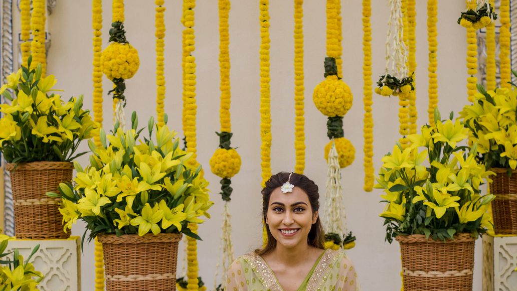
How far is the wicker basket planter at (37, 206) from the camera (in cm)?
398.6
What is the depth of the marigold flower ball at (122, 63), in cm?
403.9
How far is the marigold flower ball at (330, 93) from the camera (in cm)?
393.8
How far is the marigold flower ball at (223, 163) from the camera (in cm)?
411.7
